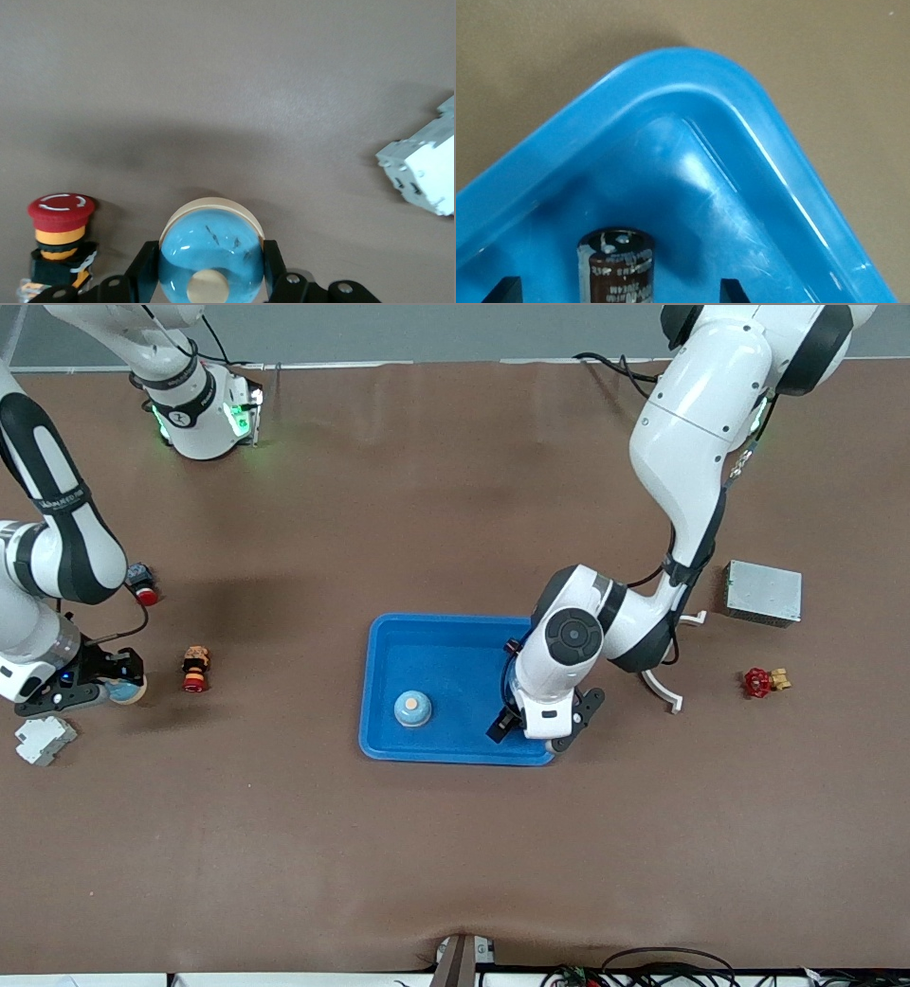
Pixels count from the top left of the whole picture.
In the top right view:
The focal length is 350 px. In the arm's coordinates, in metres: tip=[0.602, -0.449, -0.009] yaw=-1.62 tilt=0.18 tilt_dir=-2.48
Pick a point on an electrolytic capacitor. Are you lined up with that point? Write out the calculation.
Electrolytic capacitor: pixel (615, 293)
Spot straight below the gripper: (620, 299)
Error right in the image ≈ -0.003 m
Error up in the image ≈ 0.024 m
Image right, in the arm's axes = (cos(yaw), sin(yaw)) = (cos(-1.62), sin(-1.62)) = (-0.049, -0.999)
Image up, in the arm's axes = (-sin(yaw), cos(yaw)) = (0.999, -0.049)
Move = error right · image right + error up · image up = -0.003 · (-0.049, -0.999) + 0.024 · (0.999, -0.049) = (0.024, 0.002) m
Goal = tip + move = (0.602, -0.449) + (0.024, 0.002) = (0.626, -0.447) m
Length of the move = √(0.024² + 0.002²) = 0.024 m
Lined up (within 0.02 m)? 0.024 ≥ 0.02, so no
